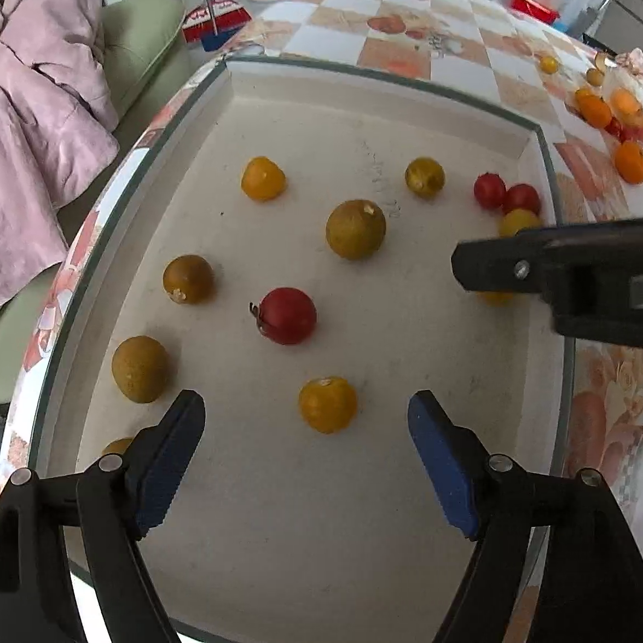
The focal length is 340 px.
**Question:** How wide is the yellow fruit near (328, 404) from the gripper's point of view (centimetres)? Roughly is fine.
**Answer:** 2 centimetres

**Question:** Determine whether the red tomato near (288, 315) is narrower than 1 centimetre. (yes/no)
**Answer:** no

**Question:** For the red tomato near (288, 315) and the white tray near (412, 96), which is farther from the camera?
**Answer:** the white tray

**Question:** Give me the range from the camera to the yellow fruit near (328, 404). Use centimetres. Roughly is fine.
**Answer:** 12 centimetres

